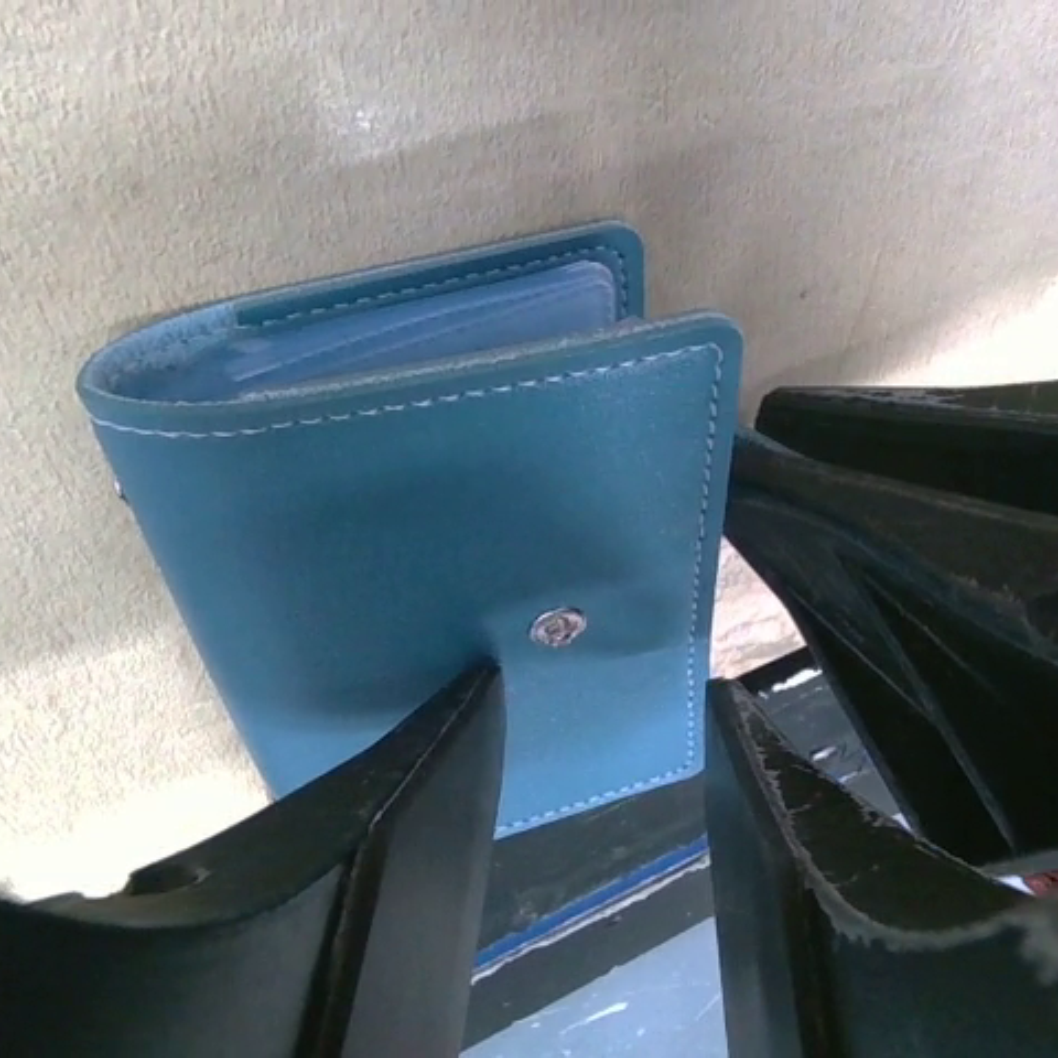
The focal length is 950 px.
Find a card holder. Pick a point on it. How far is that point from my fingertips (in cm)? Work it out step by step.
Where the fingertips would meet: at (600, 693), depth ≈ 14.8 cm
Card holder: at (413, 441), depth ≈ 11.2 cm
Ahead = object depth - fingertip depth = 11.2 - 14.8 = -3.6 cm
Right of the fingertips ≈ -2.0 cm
Down from the fingertips ≈ -3.6 cm
Distance = √(ahead² + right² + down²) = √((-3.6)² + (-2.0)² + (-3.6)²) = 5.5 cm
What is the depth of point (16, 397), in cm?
11.2
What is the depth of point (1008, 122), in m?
0.17
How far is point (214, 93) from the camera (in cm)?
10.3
